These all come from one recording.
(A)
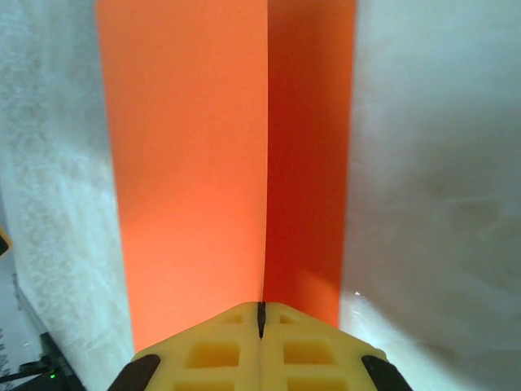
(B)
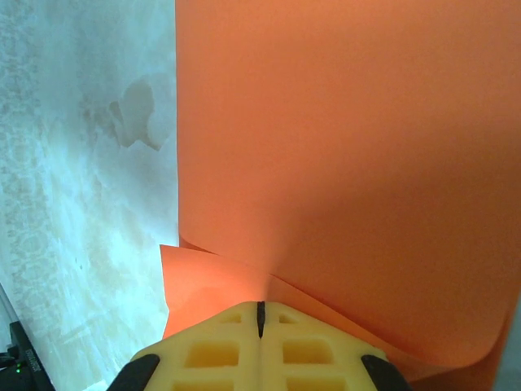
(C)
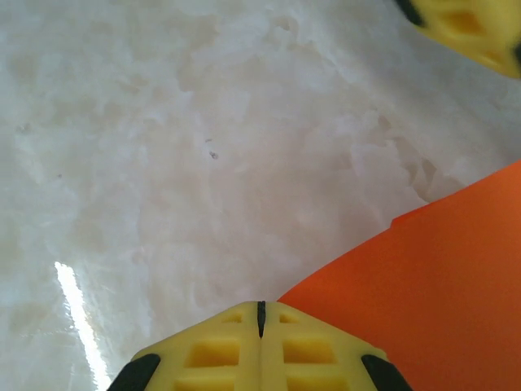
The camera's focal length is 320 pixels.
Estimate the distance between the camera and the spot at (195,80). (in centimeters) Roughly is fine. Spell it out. Nineteen centimetres
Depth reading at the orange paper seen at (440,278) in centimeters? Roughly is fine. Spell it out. Fifteen centimetres
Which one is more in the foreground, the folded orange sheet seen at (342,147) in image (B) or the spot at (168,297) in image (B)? The folded orange sheet seen at (342,147) in image (B)
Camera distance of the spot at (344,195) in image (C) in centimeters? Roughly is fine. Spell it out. Seventeen centimetres
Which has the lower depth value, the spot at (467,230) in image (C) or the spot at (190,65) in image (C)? The spot at (467,230) in image (C)
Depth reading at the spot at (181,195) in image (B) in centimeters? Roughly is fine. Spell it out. Twelve centimetres
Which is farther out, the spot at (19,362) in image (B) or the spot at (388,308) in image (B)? The spot at (19,362) in image (B)
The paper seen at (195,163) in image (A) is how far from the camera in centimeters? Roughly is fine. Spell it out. Fourteen centimetres
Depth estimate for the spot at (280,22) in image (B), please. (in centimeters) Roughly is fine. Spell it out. Eight centimetres
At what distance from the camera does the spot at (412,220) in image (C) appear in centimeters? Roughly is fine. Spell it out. Sixteen centimetres
